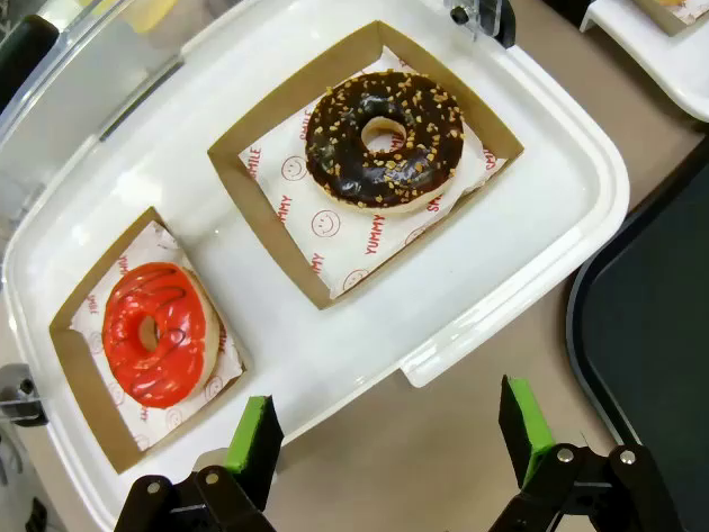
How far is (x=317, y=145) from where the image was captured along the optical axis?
219mm

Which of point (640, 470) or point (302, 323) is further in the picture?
point (302, 323)

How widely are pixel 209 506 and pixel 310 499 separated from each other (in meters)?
0.179

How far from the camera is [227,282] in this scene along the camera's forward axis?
10.20 inches

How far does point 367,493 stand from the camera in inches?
8.85

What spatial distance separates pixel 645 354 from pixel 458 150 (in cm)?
16.8

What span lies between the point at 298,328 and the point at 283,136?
0.419 ft

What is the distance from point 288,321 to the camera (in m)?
0.245

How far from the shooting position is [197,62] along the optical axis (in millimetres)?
289

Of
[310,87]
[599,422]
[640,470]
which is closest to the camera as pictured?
[640,470]

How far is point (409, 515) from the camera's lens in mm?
217

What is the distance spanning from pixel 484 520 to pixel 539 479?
0.552 feet

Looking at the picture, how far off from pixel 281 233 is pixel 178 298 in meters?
0.074

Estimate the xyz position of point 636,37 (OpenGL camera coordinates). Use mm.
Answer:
(202, 169, -210)

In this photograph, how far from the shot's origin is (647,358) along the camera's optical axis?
0.653ft

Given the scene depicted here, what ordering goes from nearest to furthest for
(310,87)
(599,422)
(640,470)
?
(640,470), (599,422), (310,87)

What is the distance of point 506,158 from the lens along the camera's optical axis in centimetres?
22.1

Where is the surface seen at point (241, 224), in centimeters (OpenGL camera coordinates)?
(-7.5, 2.8, -26.3)

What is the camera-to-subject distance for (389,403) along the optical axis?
0.758ft

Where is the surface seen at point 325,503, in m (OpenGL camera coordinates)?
(-0.019, -0.152, -0.229)

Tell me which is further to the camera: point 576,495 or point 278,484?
point 278,484

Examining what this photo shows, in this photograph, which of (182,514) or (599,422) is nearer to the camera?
(182,514)

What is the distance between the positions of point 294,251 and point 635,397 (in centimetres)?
22.9
